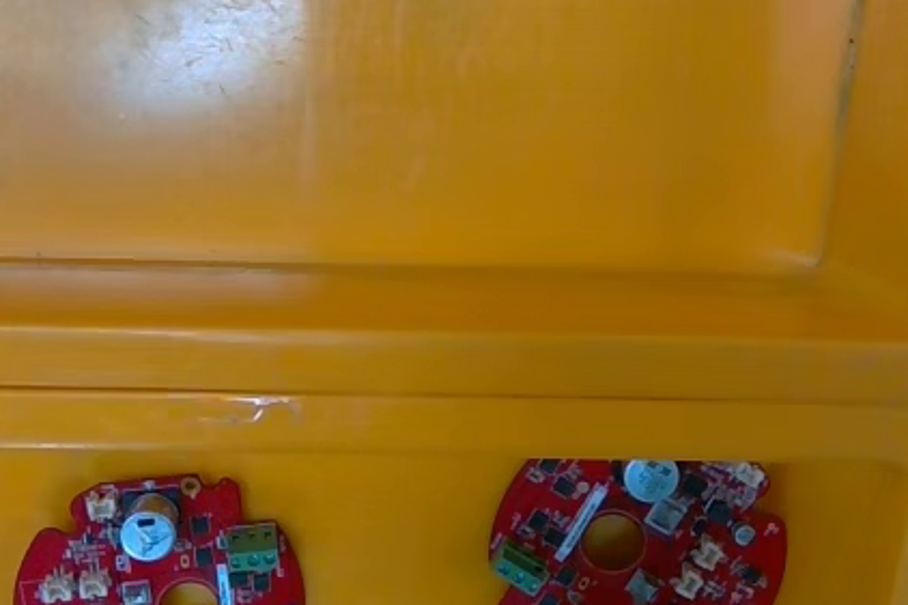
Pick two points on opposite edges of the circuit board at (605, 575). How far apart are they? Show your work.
Real span: about 8.9 cm
Edges: (497, 573), (781, 579)
Span in the image = sqrt((781 - 497)^2 + (579 - 573)^2) = 284 px
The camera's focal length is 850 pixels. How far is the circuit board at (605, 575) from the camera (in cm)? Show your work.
Depth = focal length * real span / span in the image = 850 * 8.9 / 284 = 26.6 cm
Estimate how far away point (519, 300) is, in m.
0.219
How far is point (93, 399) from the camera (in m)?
0.195
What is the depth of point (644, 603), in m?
0.268
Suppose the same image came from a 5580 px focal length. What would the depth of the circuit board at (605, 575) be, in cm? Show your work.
Depth = focal length * real span / span in the image = 5580 * 8.9 / 284 = 174.9 cm
